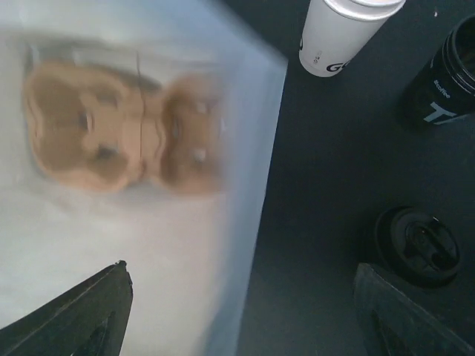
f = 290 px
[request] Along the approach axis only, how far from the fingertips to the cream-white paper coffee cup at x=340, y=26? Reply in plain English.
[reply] Along where the gripper points, the separation between its tips and the cream-white paper coffee cup at x=340, y=26 is 0.245 m.
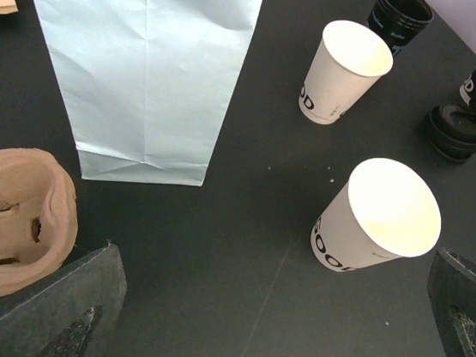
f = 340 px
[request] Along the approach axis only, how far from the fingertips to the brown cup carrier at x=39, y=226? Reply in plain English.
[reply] Along where the gripper points, the separation between its tips and the brown cup carrier at x=39, y=226 is 0.145 m.
